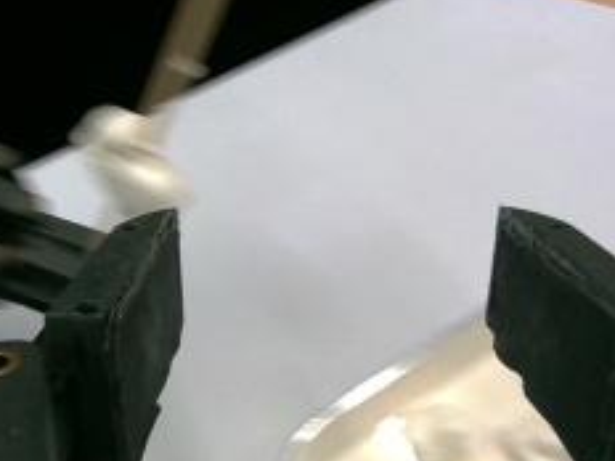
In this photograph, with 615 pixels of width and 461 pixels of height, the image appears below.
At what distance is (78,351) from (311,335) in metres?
0.204

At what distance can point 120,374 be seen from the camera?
0.226ft

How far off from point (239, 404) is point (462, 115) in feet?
0.743

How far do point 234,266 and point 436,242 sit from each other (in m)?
0.107

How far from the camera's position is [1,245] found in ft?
0.583

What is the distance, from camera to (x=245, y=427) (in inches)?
9.41

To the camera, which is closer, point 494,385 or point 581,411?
point 581,411

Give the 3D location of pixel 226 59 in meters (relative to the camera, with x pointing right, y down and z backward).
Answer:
(-0.131, -0.277, -0.919)

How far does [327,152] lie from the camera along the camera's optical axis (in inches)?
14.60

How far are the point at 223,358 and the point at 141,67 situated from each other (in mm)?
696

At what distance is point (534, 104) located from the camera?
356 millimetres

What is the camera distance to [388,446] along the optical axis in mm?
217

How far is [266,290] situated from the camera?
293mm

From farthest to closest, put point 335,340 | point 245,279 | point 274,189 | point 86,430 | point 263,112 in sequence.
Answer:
point 263,112, point 274,189, point 245,279, point 335,340, point 86,430

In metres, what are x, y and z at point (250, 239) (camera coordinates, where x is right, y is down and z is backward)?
(-0.032, 0.005, -0.325)

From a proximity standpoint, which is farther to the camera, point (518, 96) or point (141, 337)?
point (518, 96)

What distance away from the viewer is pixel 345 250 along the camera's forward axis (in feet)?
0.988
